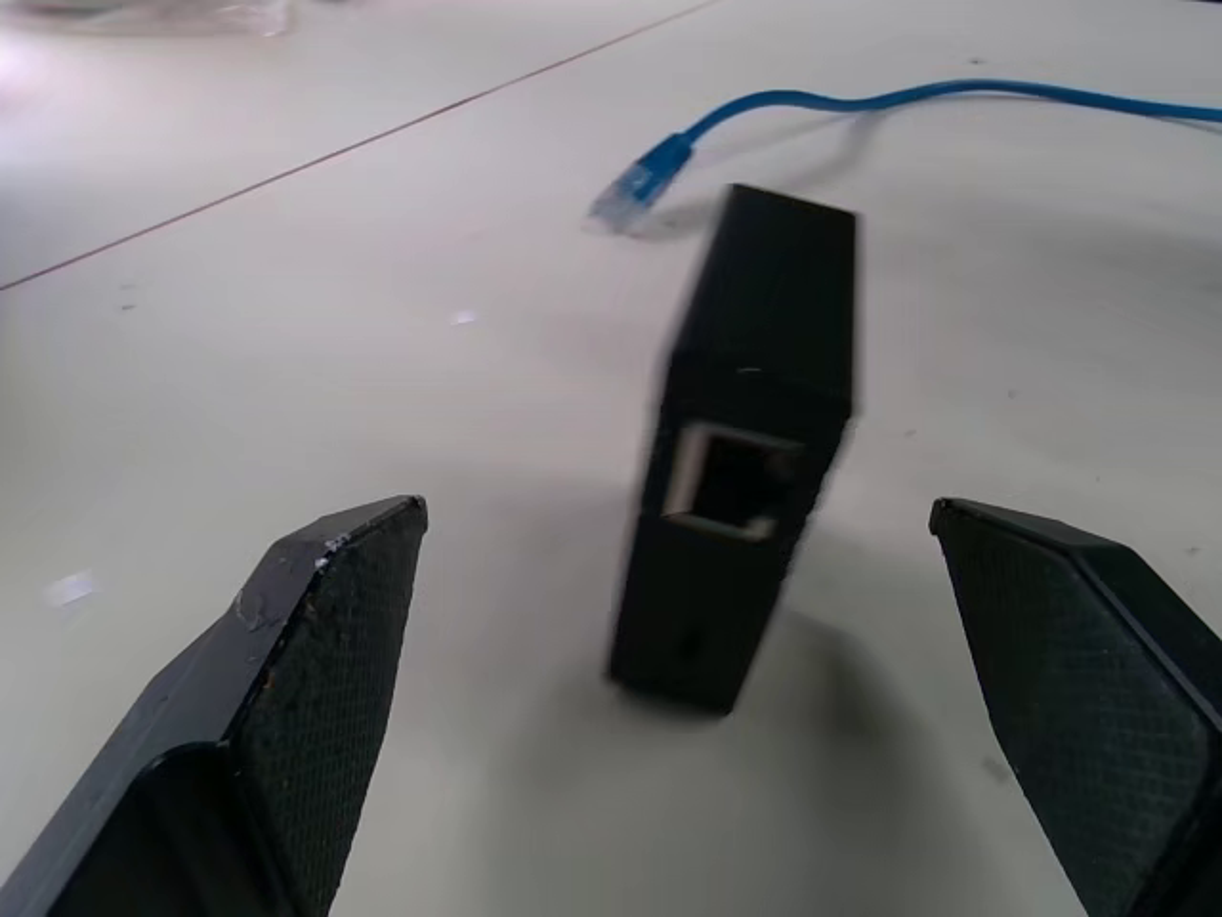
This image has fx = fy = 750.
The estimated length of the small black box located at x=757, y=396 is 0.075 m.
A grasp on the small black box located at x=757, y=396 requires a jaw opening of about 0.019 m.
The range from the camera to the small black box located at x=757, y=396 is 0.079 m.
